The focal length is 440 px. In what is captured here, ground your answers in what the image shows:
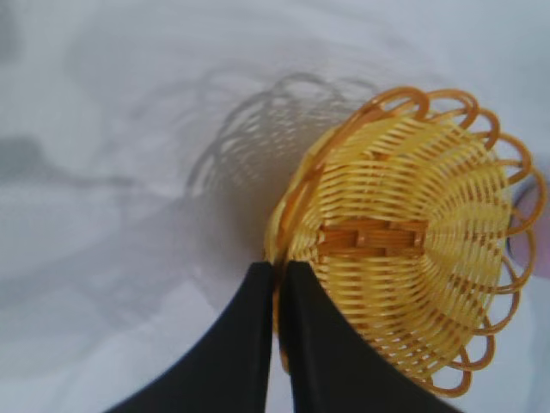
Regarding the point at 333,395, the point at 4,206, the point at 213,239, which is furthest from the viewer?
the point at 213,239

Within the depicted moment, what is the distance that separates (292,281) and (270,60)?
0.117 m

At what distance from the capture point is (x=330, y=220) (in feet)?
0.567

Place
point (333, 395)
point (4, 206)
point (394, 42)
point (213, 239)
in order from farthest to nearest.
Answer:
point (394, 42), point (213, 239), point (4, 206), point (333, 395)

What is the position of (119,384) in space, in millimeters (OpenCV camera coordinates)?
(-64, 75, 176)

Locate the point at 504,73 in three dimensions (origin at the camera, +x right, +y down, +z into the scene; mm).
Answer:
(143, -78, 286)

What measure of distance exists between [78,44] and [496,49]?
0.802 ft

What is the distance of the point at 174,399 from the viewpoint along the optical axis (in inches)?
2.48

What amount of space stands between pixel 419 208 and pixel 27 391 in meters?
0.160

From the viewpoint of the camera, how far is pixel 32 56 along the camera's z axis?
0.142 metres

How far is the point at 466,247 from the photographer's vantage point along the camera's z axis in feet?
0.602

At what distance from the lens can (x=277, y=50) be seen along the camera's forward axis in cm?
19.4

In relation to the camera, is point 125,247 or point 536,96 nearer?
point 125,247

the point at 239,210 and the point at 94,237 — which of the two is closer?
the point at 94,237

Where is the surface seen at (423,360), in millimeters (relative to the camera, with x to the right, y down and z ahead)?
(54, 63, 169)

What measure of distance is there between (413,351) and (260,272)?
0.294 feet

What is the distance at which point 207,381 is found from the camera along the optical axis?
68 mm

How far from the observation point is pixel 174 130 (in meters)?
0.172

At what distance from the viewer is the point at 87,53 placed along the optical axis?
151mm

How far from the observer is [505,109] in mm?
288

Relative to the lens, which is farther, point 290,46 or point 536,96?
point 536,96

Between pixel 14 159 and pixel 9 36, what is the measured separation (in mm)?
38
